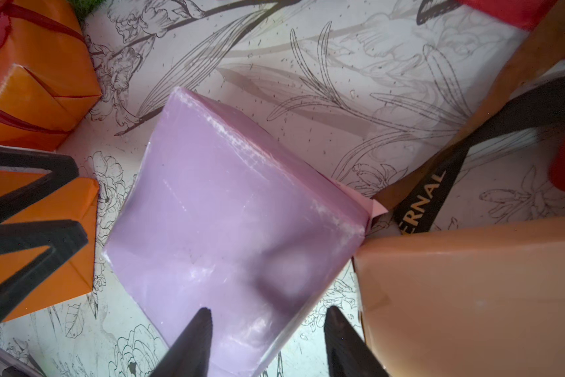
how far is the small orange box at (x=71, y=202) in front of gripper along the direction its pointing
Answer in a sentence.

Along the tool axis, the small orange box at (x=71, y=202) sits beyond the tool tip by 16.7 centimetres.

How much distance separates the camera from the lilac box at (x=236, y=234)? Answer in a sentence.

The range from the camera to the lilac box at (x=236, y=234) is 11.7 centimetres.

Which direction, left or right, aligns the end effector with the lilac box at (x=236, y=234)? Answer in a sentence.

Aligning the TCP with the lilac box at (x=236, y=234) requires a shift to the left.

Which side of the fingers is the small orange box at (x=71, y=202) on, and how far over? Answer in a sentence.

In the left-right direction, the small orange box at (x=71, y=202) is displaced from the claw by 23.4 centimetres to the left.

Up or down, going by the wrist camera, to point the end effector at the lilac box at (x=236, y=234)? Answer in a sentence.

To point straight at the lilac box at (x=236, y=234), the robot's hand shifts in its camera picture up.

